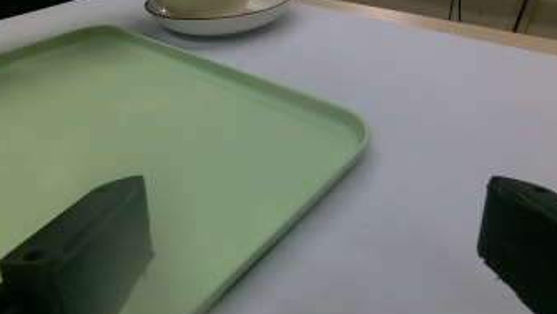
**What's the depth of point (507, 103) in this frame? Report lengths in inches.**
10.9 in

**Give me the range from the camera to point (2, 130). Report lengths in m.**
0.283 m

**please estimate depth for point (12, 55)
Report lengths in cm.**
38.2 cm

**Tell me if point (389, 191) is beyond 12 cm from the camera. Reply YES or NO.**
YES

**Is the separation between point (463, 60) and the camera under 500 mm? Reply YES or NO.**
YES

